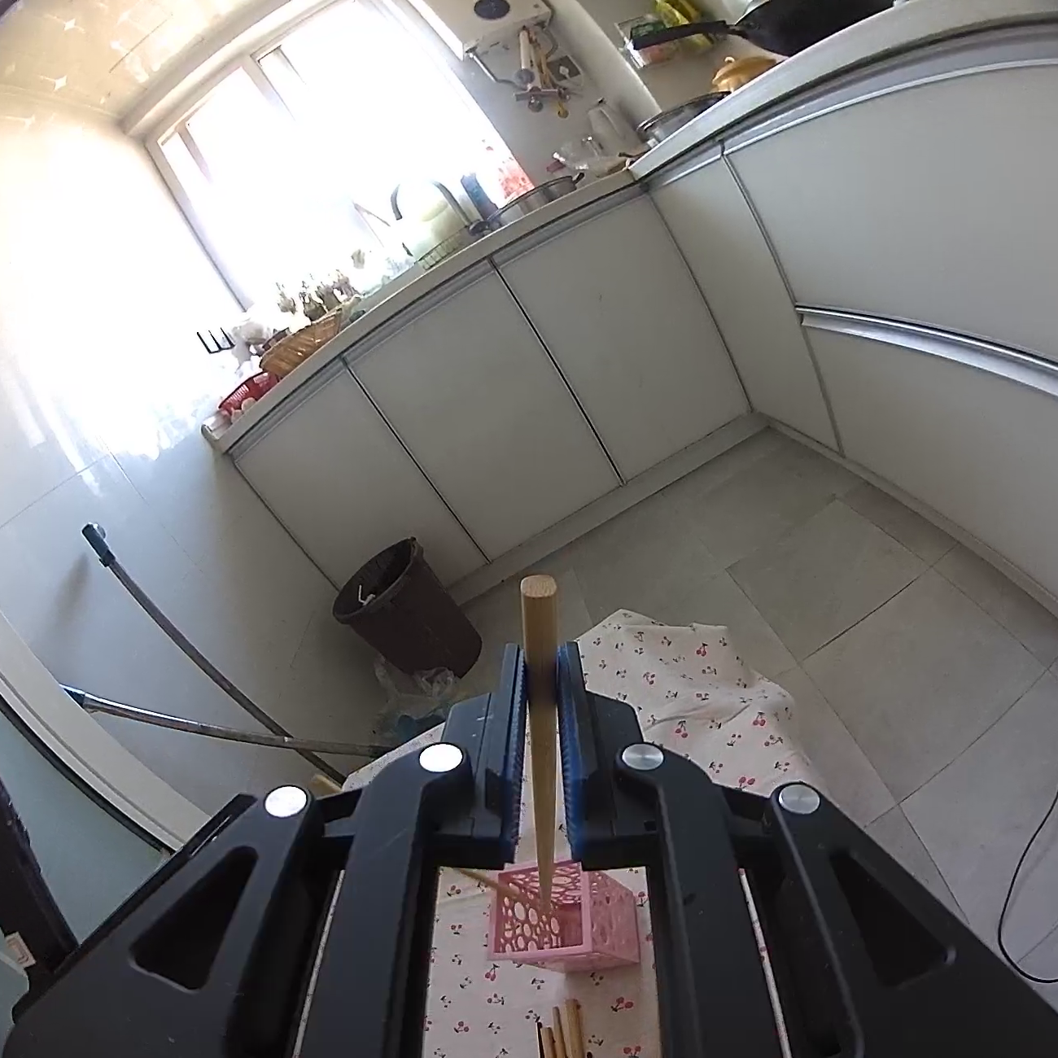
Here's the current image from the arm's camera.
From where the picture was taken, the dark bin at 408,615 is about 103.9 cm away.
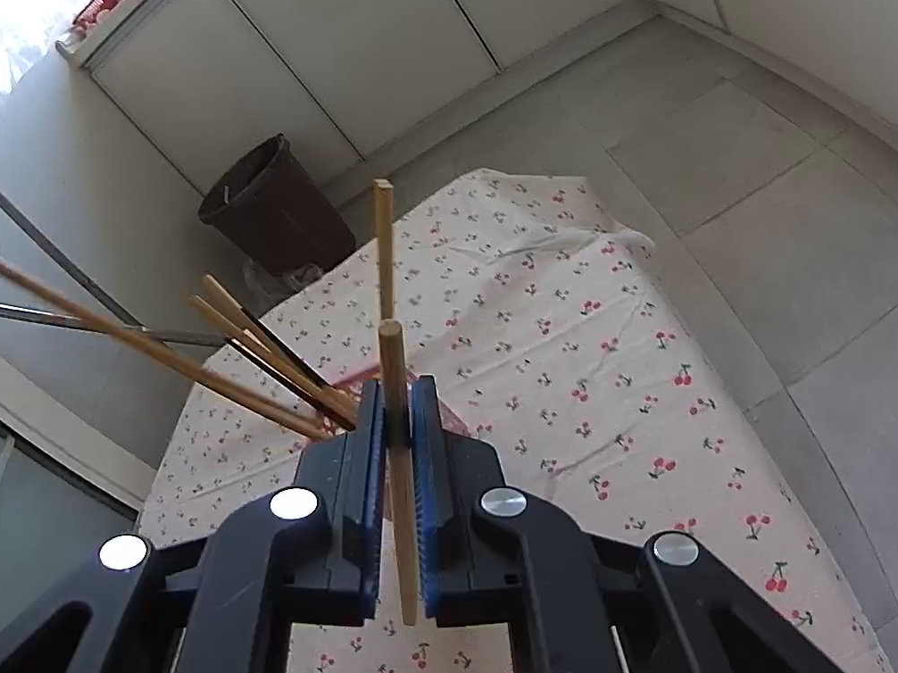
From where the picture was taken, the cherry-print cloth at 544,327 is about 43.4 cm away.
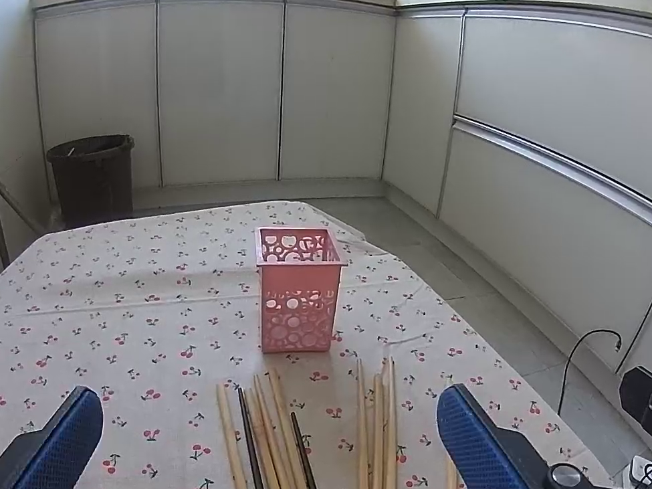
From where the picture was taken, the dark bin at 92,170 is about 98.3 cm away.
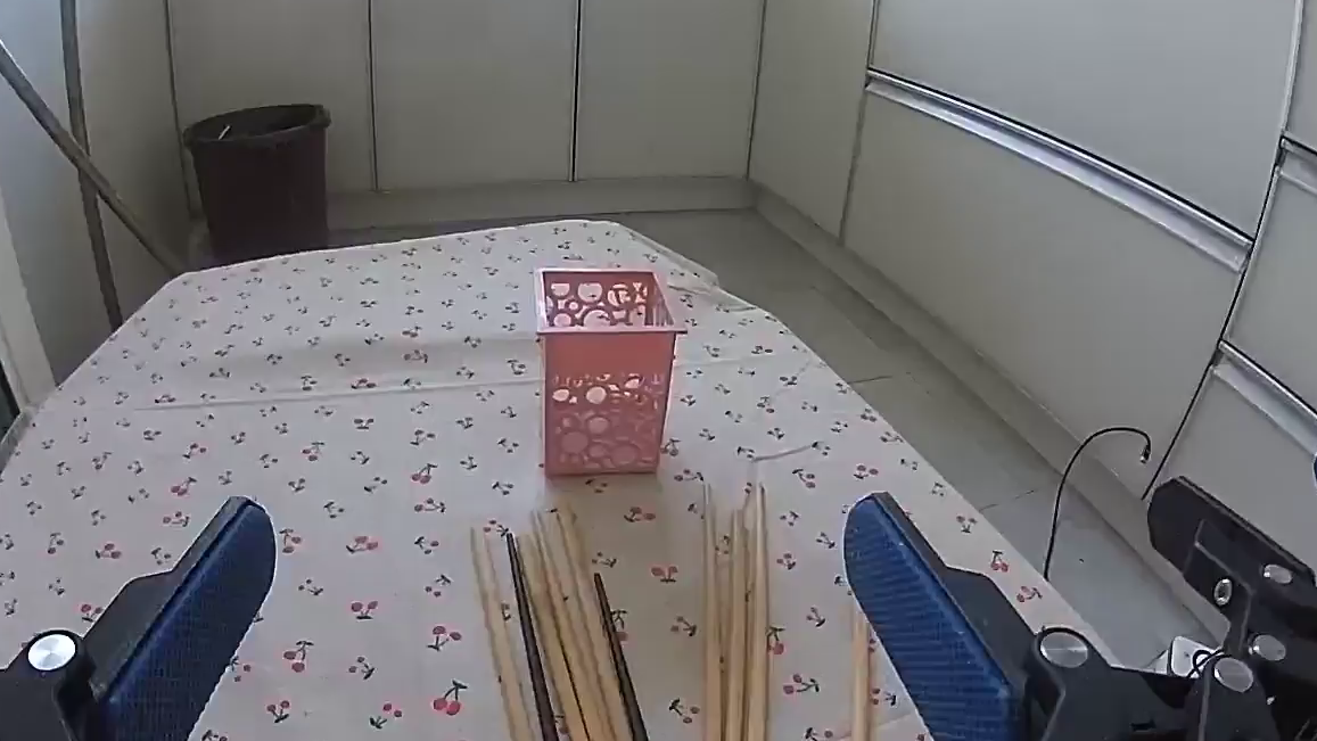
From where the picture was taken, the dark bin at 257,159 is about 100.2 cm away.
